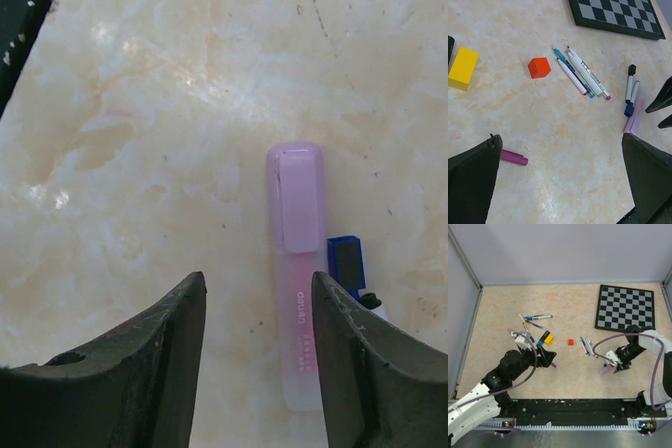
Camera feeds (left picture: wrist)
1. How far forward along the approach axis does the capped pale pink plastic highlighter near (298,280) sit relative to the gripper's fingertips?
1.3 centimetres
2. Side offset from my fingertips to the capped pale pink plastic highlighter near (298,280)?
Right 1.6 centimetres
